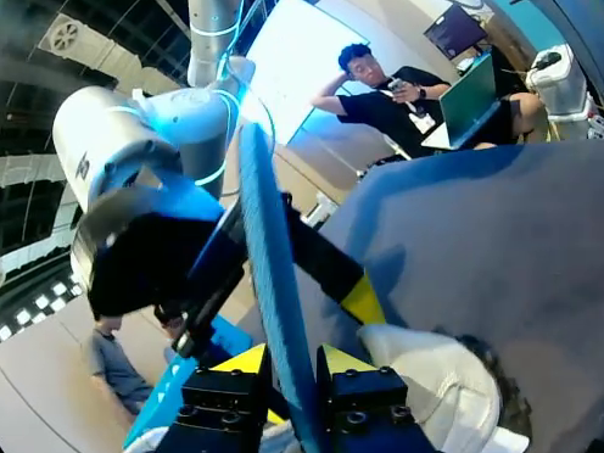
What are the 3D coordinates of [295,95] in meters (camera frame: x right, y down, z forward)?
(-0.043, -0.955, 1.705)

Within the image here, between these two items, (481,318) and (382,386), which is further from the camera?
(481,318)

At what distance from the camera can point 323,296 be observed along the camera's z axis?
1.610 ft

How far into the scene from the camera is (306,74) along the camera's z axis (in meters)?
1.572

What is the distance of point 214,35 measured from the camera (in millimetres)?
379

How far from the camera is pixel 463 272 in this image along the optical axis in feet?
0.736

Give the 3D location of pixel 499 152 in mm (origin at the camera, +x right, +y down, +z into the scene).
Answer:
(286, -113, 281)

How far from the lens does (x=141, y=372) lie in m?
1.673

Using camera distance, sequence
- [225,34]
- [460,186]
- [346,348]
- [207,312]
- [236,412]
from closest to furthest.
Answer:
[236,412]
[207,312]
[346,348]
[460,186]
[225,34]

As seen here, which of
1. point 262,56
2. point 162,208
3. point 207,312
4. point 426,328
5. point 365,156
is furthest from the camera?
point 365,156

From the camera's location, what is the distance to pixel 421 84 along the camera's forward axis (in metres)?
1.122

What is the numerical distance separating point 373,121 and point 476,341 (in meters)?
1.304

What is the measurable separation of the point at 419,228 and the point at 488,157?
161 millimetres

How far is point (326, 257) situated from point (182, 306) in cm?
10.0

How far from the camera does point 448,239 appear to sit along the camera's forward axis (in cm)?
28.2

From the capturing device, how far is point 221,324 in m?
0.622

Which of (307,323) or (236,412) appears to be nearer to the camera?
(236,412)

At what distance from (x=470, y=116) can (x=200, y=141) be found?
93.1cm

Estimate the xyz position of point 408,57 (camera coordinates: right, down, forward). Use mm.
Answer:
(930, -1492, 1761)

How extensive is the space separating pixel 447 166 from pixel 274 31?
1606 mm

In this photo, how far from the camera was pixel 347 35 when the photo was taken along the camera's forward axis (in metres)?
1.265

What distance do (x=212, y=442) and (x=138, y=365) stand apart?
245.9cm

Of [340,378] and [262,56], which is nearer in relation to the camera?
[340,378]
